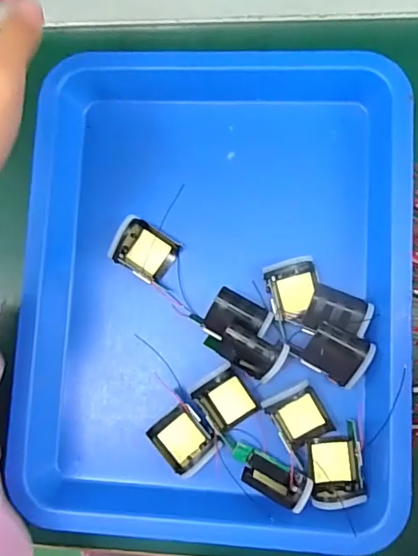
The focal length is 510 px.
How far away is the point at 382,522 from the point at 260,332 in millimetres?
140

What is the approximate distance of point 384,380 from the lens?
0.331 metres

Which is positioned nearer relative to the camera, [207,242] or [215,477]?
[215,477]

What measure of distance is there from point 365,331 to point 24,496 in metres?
0.251

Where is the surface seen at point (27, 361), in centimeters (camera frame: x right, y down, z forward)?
(-12.6, 5.8, 35.2)

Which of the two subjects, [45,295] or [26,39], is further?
[45,295]

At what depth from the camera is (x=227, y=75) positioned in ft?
1.275

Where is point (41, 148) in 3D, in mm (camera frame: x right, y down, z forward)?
(-120, -93, 364)

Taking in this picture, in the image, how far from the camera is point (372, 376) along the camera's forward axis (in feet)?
1.114

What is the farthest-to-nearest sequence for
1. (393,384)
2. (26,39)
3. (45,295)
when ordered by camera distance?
(45,295)
(393,384)
(26,39)

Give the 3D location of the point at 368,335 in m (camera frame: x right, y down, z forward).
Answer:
(0.108, 0.039, 0.341)

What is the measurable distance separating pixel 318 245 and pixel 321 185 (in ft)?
0.149

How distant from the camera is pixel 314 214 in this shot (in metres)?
0.377

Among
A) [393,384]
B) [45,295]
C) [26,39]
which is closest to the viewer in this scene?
[26,39]

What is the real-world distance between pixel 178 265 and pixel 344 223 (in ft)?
0.412

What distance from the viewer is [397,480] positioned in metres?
0.316

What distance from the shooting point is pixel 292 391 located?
340 millimetres

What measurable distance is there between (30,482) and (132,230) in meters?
0.185

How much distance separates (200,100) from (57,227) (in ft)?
0.475

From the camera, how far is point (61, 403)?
1.211 ft

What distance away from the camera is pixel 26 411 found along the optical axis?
1.137 feet

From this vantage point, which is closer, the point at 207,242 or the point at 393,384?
the point at 393,384

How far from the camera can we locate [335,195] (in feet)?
1.228
